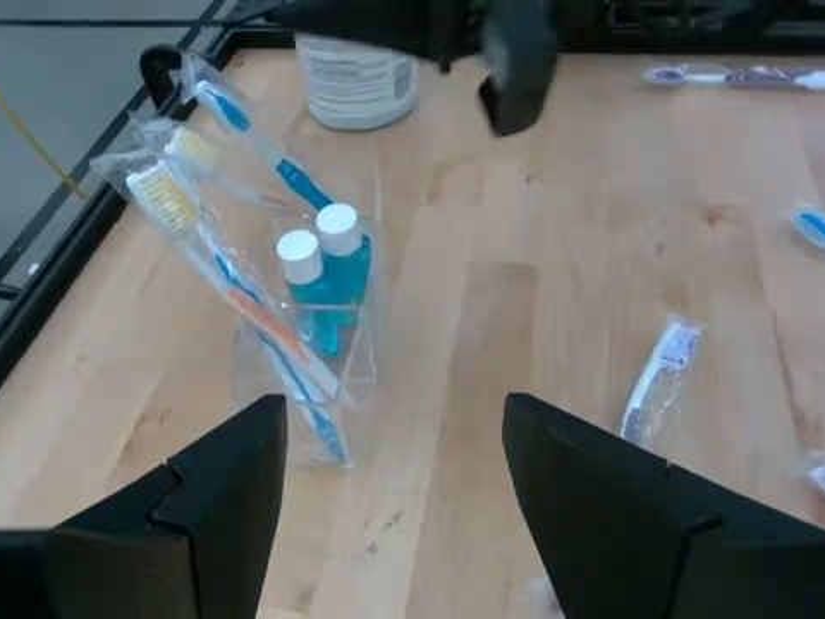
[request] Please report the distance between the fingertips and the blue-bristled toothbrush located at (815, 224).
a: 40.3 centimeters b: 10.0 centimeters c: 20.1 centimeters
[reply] a
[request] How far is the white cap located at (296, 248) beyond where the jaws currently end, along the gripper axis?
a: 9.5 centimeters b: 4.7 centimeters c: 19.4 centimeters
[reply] c
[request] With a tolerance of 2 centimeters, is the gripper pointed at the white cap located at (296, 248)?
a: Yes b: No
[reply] b
